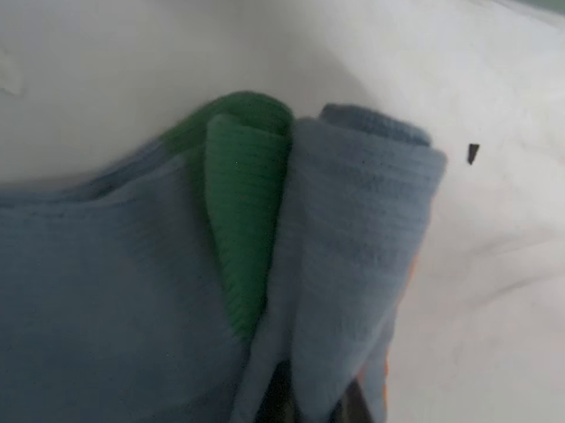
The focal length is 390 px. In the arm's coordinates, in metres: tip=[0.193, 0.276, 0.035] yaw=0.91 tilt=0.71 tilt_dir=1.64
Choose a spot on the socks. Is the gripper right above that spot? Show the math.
Socks: at (4, 312)
Spot straight below the gripper: (259, 342)
Offset right in the picture: about -0.058 m
Offset up in the picture: about 0.023 m
Picture right, in the arm's axes = (cos(yaw), sin(yaw)) = (cos(0.91), sin(0.91)) = (0.614, 0.790)
Picture up, in the arm's axes = (-sin(yaw), cos(yaw)) = (-0.790, 0.614)
Move = offset right * picture right + offset up * picture up = -0.058 * (0.614, 0.790) + 0.023 * (-0.790, 0.614) = (-0.054, -0.032) m
Goal = tip + move = (0.193, 0.276) + (-0.054, -0.032) = (0.139, 0.244) m
Length of the move = sqrt((-0.054)^2 + (-0.032)^2) = 0.063 m
Lined up (within 0.02 m)? 0.063 >= 0.02, so no
